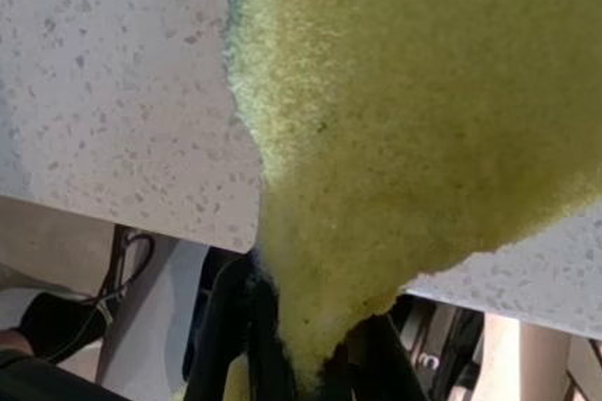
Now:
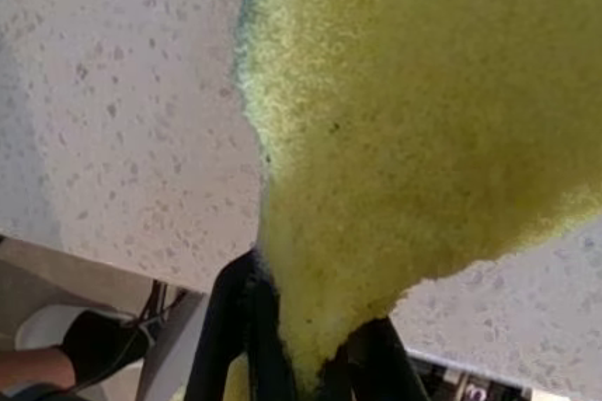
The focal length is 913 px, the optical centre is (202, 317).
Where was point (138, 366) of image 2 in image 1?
[97, 345]
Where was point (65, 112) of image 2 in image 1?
[33, 65]
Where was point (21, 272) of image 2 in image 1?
out of view
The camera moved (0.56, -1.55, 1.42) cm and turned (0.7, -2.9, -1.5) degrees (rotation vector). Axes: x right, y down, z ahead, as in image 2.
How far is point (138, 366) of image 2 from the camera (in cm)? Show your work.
Same point in image 1: (97, 345)
Lens distortion: small
With the camera's turn undone = (97, 345) rotated by (-0.7, 2.9, 1.5) degrees = (143, 354)
Parallax in y = 354 − 366 = -12 px
Pixels from centre = 354 − 317 = 37 px
Depth = (focal length × move down − pixels from centre × move ahead) / parallax = (913 × (-1.55) − 37 × 1.42) / (-12) = (-1415.15 − 52.54) / (-12) = -1467.69 / (-12) = 122.3 cm
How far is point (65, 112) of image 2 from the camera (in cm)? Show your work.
Same point in image 1: (33, 65)
Lens distortion: small
With the camera's turn undone = (33, 65) rotated by (-0.7, 2.9, 1.5) degrees = (87, 75)
Parallax in y = 75 − 112 = -37 px
Pixels from centre = 75 − 317 = -242 px
Depth = (focal length × move down − pixels from centre × move ahead) / parallax = (913 × (-1.55) − (-242) × 1.42) / (-37) = (-1415.15 − (-343.64)) / (-37) = -1071.51 / (-37) = 29.0 cm
